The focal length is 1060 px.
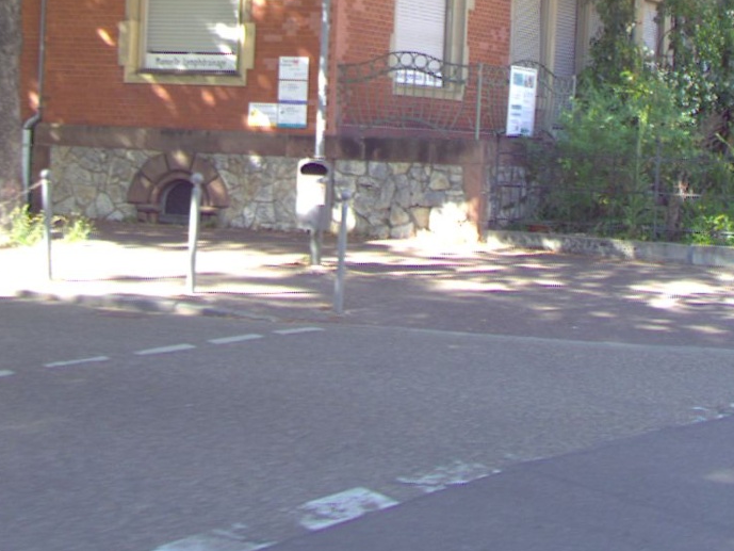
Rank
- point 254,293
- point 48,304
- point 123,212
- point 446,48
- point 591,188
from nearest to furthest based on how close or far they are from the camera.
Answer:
1. point 48,304
2. point 254,293
3. point 591,188
4. point 123,212
5. point 446,48

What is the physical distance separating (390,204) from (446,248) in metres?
1.36

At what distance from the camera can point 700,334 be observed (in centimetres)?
906

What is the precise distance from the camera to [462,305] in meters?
9.65

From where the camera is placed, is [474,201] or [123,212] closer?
[474,201]

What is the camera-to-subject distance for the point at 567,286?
35.7ft

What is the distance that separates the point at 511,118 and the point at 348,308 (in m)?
5.82

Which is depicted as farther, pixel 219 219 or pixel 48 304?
pixel 219 219

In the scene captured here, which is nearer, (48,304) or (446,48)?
(48,304)

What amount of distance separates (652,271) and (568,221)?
2311mm

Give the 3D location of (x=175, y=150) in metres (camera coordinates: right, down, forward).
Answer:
(-2.68, -1.67, 14.49)

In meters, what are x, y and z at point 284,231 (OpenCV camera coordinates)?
(-1.09, -0.55, 13.91)

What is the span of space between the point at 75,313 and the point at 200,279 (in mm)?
1929

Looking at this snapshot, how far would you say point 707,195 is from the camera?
13.8 m

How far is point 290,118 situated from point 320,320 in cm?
608

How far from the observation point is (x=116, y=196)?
14.7 metres

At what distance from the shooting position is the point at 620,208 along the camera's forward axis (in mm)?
14982

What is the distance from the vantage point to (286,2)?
14.1m

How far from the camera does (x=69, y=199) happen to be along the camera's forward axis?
14807 mm

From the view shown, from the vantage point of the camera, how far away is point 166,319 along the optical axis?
8.13 meters

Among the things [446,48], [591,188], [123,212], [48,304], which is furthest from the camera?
[446,48]

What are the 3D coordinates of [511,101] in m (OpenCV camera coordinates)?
(1.91, -2.23, 14.18)

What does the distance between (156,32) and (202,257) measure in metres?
4.95
